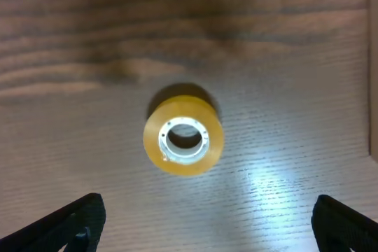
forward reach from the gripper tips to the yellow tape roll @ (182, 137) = 8.2 centimeters
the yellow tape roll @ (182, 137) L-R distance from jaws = left 1.7 centimeters
